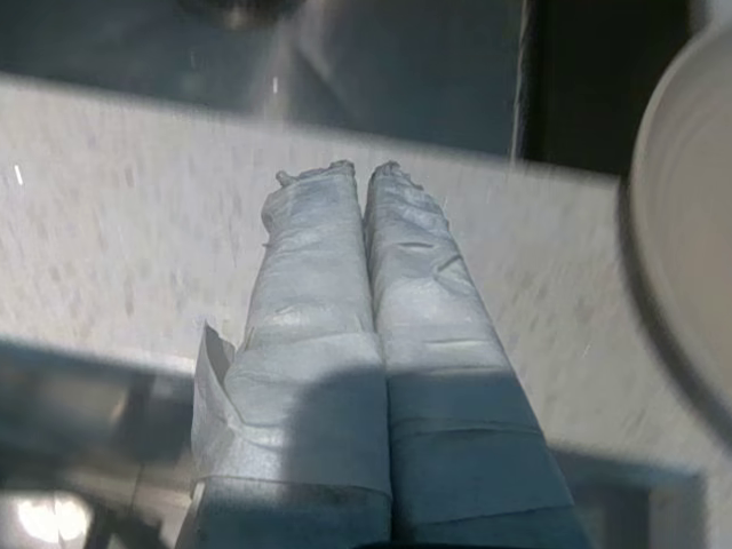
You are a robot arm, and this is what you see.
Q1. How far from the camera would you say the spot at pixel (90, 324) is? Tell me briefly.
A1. Close to 236 mm.

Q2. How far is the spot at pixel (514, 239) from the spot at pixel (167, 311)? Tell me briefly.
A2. My estimate is 120 mm.

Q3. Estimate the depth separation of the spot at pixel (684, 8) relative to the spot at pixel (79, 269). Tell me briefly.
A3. 88 mm, approximately.

